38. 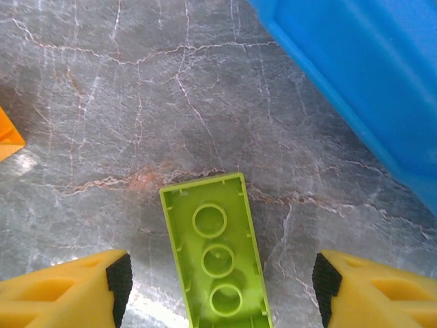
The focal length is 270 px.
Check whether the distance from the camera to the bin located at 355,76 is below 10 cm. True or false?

True

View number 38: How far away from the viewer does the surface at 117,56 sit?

Around 10.8 cm

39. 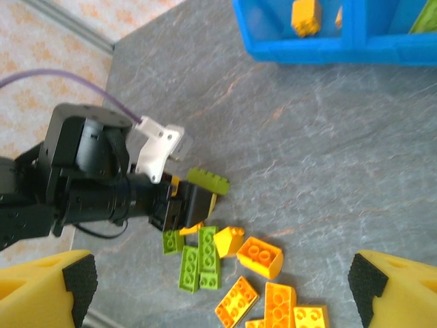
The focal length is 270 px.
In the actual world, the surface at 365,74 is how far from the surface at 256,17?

Around 16.5 cm

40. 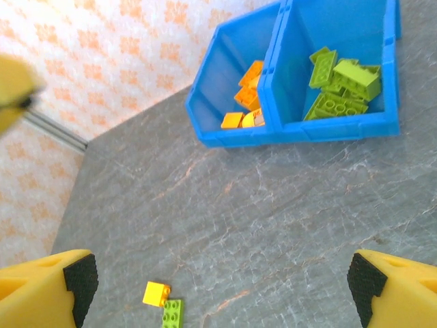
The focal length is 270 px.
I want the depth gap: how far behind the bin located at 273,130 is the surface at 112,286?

Around 11.2 cm

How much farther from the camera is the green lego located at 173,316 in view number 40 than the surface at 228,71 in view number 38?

27.9 cm

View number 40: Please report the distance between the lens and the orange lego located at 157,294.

Around 41.7 cm

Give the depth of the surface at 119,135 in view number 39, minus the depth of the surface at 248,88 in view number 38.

15.1 cm

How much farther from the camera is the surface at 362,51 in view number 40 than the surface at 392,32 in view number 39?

12.1 cm

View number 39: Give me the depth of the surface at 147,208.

Around 33.5 cm

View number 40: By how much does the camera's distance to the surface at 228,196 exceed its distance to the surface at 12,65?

Around 30.2 cm

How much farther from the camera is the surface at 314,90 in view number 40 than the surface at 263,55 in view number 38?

34.5 cm

